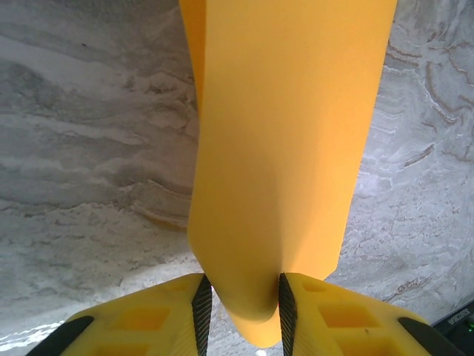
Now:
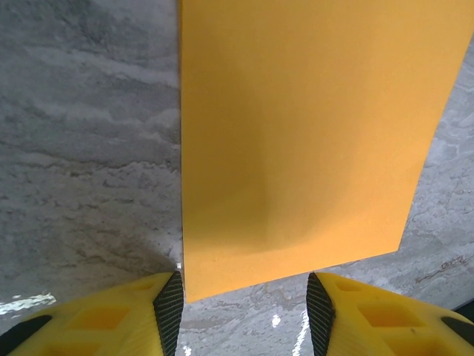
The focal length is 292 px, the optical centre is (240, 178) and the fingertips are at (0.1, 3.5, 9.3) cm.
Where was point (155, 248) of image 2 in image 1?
[106, 279]
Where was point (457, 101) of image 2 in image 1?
[381, 141]
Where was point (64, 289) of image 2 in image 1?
[16, 321]
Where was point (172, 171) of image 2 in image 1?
[119, 210]
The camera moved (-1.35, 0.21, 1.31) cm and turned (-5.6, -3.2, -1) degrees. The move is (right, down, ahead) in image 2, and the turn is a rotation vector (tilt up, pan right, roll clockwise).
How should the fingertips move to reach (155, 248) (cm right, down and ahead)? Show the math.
Same point in image 1: (106, 279)
Lens distortion: small
With the camera's turn undone = (106, 279) rotated by (5.6, 3.2, 1) degrees = (127, 244)
Shift in x = 127 - 155 = -28 px
Pixels from centre = 127 - 240 = -113 px
Depth = (focal length · move right - pixels from centre · move ahead) / shift = (292 · (-1.35) - (-113) · 1.31) / (-28) = (-394.2 - (-148.03)) / (-28) = -246.17 / (-28) = 8.8 cm
Right of the camera = (x - centre x) · depth / focal length = (155 - 240) · 8.8 / 292 = -2.6 cm
Down from the camera = (y - centre y) · depth / focal length = (248 - 178) · 8.8 / 292 = 2.1 cm
Offset = (right, down, depth) - fingertips = (-2.6, 2.1, 8.8) - (0.1, 3.5, 9.3) = (-2.7, -1.4, -0.5) cm
Would the fingertips close on that exact spot? maybe
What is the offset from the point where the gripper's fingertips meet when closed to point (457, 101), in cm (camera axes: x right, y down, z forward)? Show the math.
Same point in image 1: (381, 141)
Lens distortion: small
With the camera's turn undone = (381, 141) rotated by (5.6, 3.2, 1) degrees = (405, 113)
Shift in x = 405 - 457 = -52 px
Pixels from centre = 405 - 240 = 165 px
Depth = (focal length · move right - pixels from centre · move ahead) / shift = (292 · (-1.35) - 165 · 1.31) / (-52) = (-394.2 - 216.15) / (-52) = -610.35 / (-52) = 11.7 cm
Right of the camera = (x - centre x) · depth / focal length = (457 - 240) · 11.7 / 292 = 8.7 cm
Down from the camera = (y - centre y) · depth / focal length = (101 - 178) · 11.7 / 292 = -3.1 cm
Offset = (right, down, depth) - fingertips = (8.7, -3.1, 11.7) - (0.1, 3.5, 9.3) = (8.6, -6.6, 2.4) cm
Would the fingertips close on that exact spot? no
